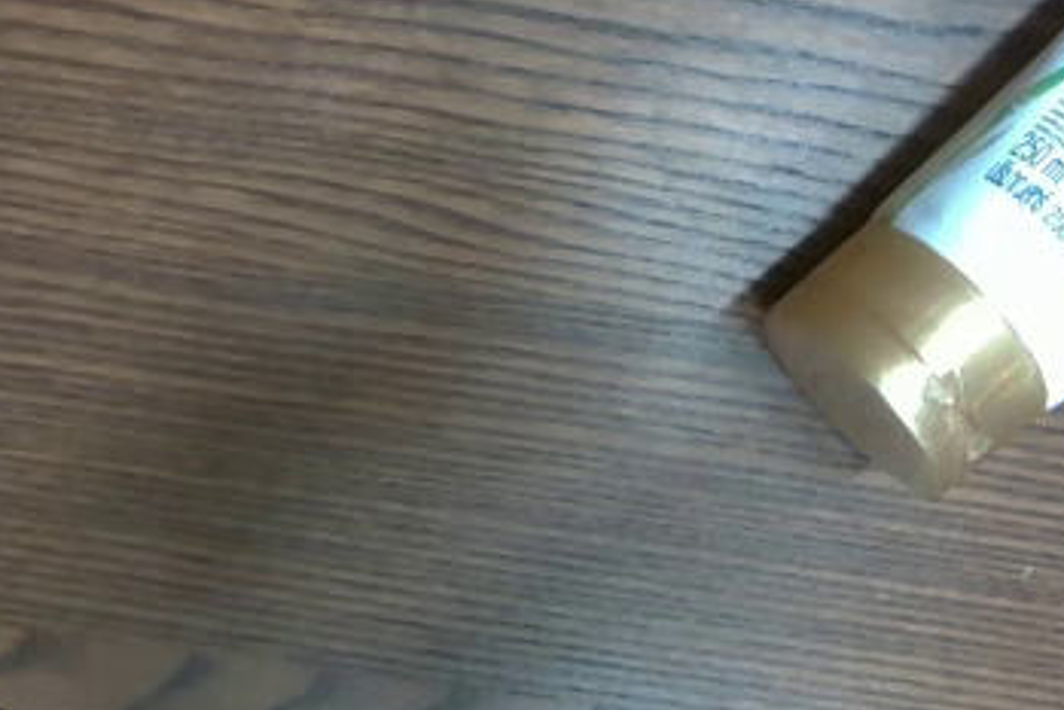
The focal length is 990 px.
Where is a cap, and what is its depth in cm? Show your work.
Position in the image: (900, 351)
Edge pixels: (819, 269), (996, 446)
Apparent size = sqrt((996 - 819)^2 + (446 - 269)^2) = 250 px
Physical size ≈ 4.5 cm
Depth = focal length * physical size / apparent size = 990 * 4.5 / 250 = 17.8 cm
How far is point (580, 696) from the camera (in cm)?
23.2
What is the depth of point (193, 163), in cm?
21.4
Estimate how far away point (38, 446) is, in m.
0.225
